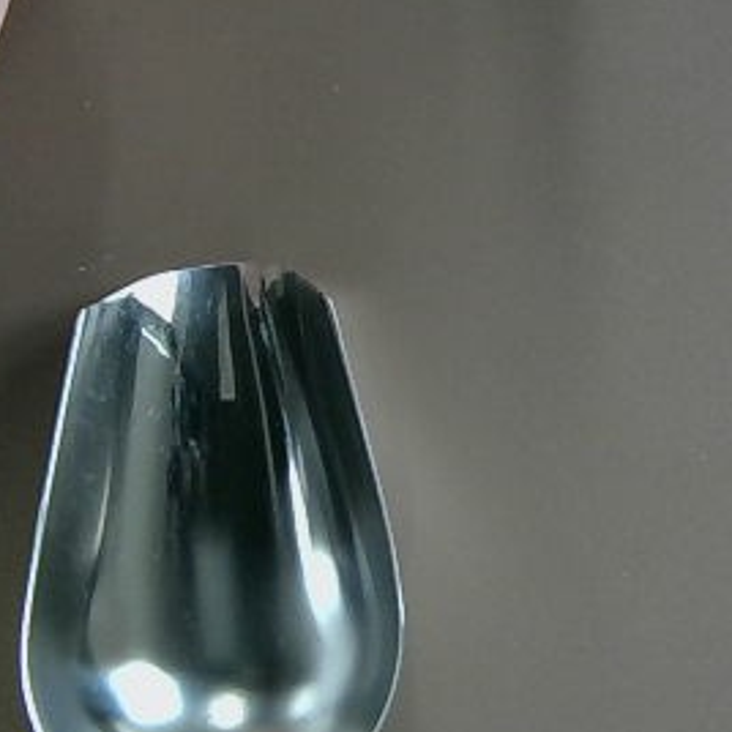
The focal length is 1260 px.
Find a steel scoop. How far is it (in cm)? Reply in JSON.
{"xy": [208, 654], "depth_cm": 32.9}
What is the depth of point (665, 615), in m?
0.35
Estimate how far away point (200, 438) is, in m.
0.34
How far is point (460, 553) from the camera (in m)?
0.35
